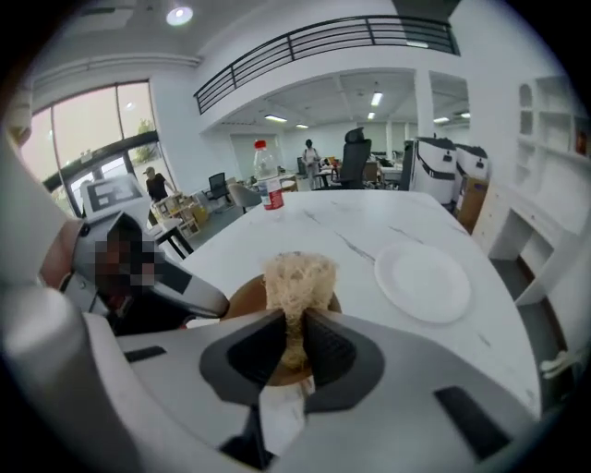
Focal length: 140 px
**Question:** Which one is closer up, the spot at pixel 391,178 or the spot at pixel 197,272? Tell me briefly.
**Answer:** It's the spot at pixel 197,272.

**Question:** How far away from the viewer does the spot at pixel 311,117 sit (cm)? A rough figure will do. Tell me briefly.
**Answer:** Maybe 423 cm.

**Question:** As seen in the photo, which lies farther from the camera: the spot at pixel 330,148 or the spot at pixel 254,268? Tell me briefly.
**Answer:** It's the spot at pixel 330,148.

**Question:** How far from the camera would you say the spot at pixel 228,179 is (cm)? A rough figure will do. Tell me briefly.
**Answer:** 387 cm.

